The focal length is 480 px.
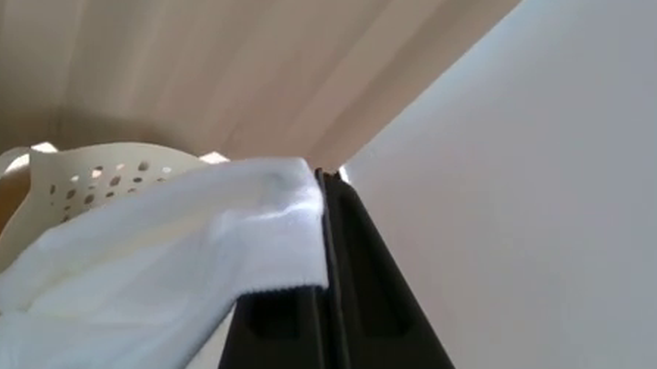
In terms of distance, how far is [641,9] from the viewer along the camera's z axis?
2.532ft

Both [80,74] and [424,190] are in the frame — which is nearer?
[80,74]

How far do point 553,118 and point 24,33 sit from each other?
881 mm

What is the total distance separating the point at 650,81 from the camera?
75.9 centimetres

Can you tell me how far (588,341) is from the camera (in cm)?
79.6

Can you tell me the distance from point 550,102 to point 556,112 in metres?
0.022

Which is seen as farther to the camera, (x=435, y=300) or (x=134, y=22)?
(x=435, y=300)

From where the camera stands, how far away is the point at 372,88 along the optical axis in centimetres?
105.0

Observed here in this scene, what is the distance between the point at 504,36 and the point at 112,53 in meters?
0.723

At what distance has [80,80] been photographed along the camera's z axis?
79.5 cm

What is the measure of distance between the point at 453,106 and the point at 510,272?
362 millimetres

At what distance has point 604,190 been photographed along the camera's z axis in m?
0.797

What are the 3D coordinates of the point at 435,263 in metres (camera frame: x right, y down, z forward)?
(0.233, 0.176, 1.078)

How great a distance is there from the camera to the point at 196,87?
2.932 feet

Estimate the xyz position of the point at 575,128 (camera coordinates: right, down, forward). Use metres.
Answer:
(0.405, -0.091, 0.844)

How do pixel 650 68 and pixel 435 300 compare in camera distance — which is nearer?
pixel 650 68

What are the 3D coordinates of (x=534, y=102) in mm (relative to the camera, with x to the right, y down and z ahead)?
(364, -146, 907)

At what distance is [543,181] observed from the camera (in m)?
0.883

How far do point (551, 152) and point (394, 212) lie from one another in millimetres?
407

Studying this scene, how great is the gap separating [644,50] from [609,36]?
2.40 inches

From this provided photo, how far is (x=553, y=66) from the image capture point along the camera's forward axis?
88.1cm
